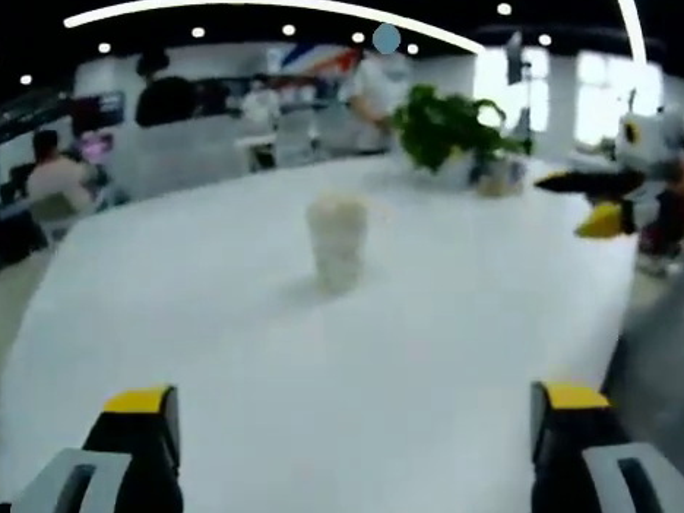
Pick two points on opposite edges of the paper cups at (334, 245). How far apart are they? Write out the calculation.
Actual span ≈ 5.9 cm
Endpoints: (312, 245), (363, 245)
Span in pixels = 363 − 312 = 51 px
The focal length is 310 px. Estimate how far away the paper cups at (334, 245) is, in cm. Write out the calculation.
Depth = focal length × actual span ÷ span in pixels = 310 × 5.9 ÷ 51 = 35.9 cm
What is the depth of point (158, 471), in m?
0.055
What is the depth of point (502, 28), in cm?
354.6
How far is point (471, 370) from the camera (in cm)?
25.8
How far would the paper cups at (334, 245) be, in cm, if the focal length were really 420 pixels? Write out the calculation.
Depth = focal length × actual span ÷ span in pixels = 420 × 5.9 ÷ 51 = 48.6 cm
